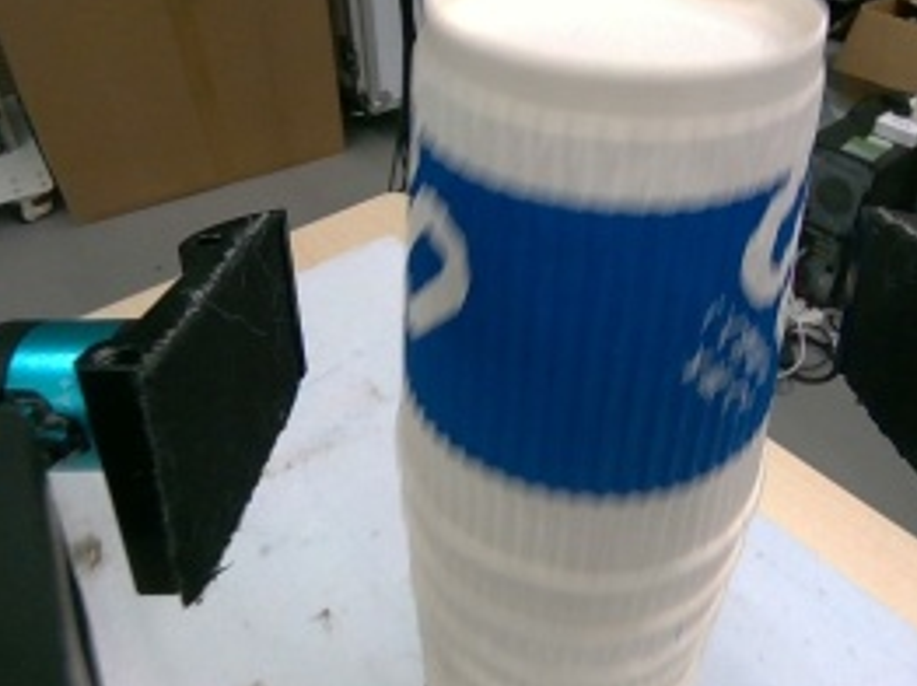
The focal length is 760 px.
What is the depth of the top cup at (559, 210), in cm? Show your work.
True span ≈ 5.6 cm
Endpoints: (416, 187), (792, 249)
Apparent span = sqrt((792 - 416)^2 + (249 - 187)^2) = 381 px
Distance = focal length * true span / apparent span = 760 * 5.6 / 381 = 11.2 cm
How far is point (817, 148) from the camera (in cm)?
151.3
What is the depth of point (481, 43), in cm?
9.5
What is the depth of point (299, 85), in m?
2.03
